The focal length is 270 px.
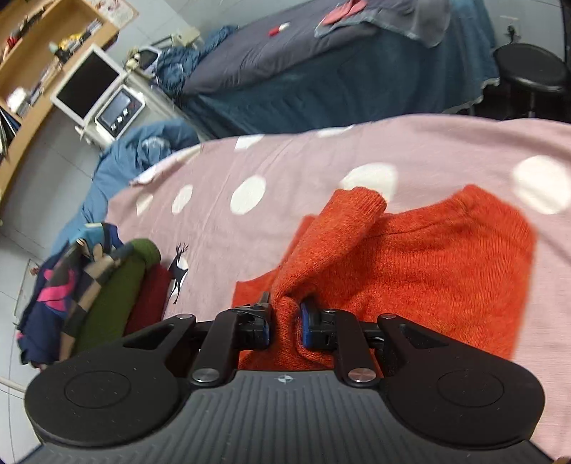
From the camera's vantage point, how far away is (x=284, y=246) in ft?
1.041

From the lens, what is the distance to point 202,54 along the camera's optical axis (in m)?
1.471

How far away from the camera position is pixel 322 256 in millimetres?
129

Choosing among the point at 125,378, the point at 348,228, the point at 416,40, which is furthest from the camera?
the point at 416,40

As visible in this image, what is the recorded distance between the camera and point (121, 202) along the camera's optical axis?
2.062 feet

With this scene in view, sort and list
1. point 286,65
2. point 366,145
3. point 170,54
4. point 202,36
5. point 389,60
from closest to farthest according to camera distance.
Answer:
1. point 366,145
2. point 389,60
3. point 286,65
4. point 170,54
5. point 202,36

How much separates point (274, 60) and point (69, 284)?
0.871 meters

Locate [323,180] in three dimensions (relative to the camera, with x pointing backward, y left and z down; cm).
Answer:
(-33.4, -4.5, -6.9)

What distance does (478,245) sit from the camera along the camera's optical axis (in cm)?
13.2

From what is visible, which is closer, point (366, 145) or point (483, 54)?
point (366, 145)

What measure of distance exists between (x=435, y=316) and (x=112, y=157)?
3.065 feet

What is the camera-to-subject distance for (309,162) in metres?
0.366

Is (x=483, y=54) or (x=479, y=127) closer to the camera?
(x=479, y=127)

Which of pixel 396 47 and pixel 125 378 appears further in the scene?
pixel 396 47

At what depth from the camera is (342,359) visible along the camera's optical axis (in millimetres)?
63

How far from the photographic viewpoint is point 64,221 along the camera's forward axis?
1.146 metres

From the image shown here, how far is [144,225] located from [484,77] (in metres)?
0.988

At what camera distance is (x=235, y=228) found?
387 millimetres

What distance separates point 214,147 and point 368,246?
50.8 cm

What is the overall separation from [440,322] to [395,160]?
0.676ft

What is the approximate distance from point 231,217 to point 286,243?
0.126 meters

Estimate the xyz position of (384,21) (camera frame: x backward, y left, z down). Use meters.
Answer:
(-0.429, -0.219, -0.482)

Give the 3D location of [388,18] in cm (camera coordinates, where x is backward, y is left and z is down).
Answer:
(-42.2, -22.6, -48.7)
